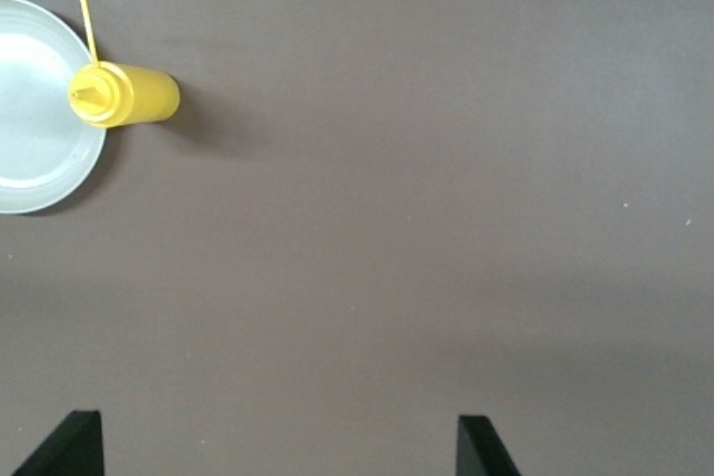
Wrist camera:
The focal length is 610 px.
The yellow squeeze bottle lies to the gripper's left.
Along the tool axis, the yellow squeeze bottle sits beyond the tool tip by 27 centimeters.
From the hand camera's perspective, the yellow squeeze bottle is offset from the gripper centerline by 11 centimeters up.
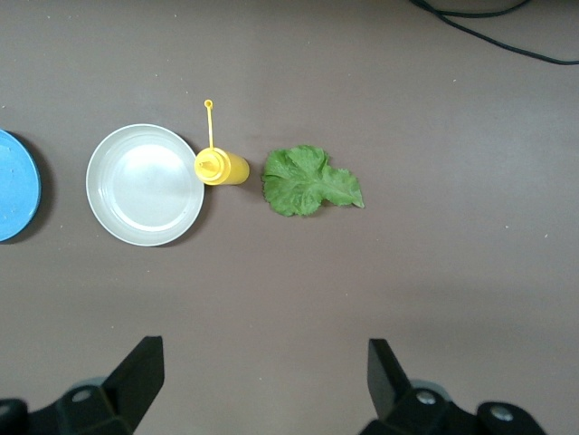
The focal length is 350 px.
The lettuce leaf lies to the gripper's right.
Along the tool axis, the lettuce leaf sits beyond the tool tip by 42 centimeters.
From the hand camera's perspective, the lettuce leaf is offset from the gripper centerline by 8 centimeters up.
